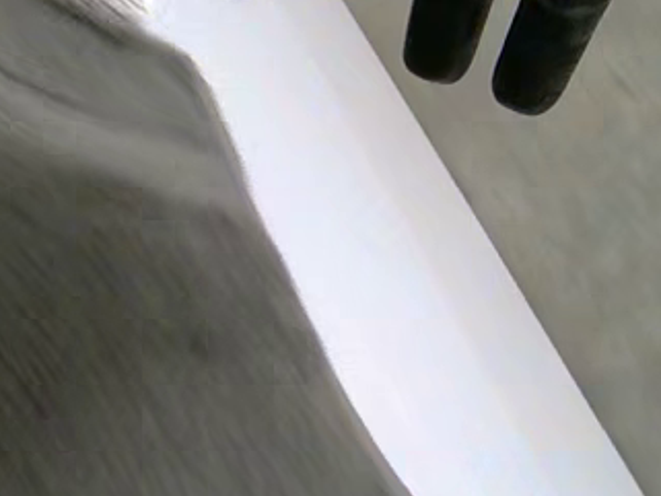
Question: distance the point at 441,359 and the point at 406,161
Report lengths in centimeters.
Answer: ~21.1 centimeters

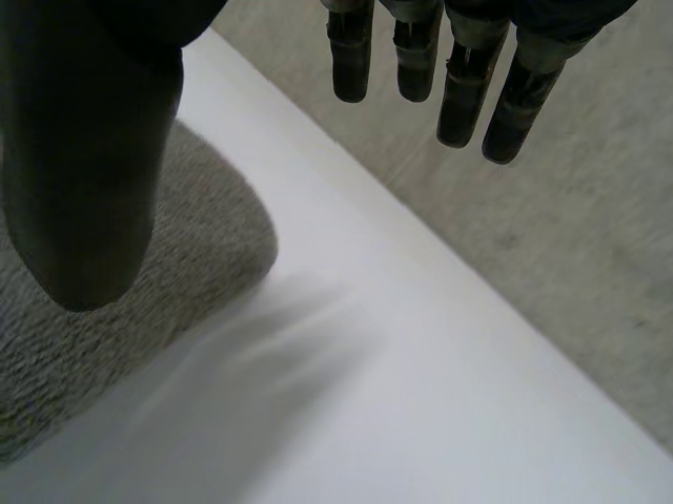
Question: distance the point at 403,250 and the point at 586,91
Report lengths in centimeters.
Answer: ~32.7 centimeters

